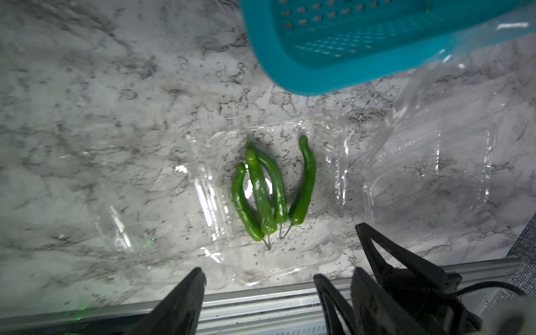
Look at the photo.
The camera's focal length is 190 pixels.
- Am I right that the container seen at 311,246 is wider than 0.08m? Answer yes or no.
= yes
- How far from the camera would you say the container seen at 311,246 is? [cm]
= 28.9
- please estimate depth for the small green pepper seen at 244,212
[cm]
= 22.3
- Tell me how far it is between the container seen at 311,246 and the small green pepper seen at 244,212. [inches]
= 5.1
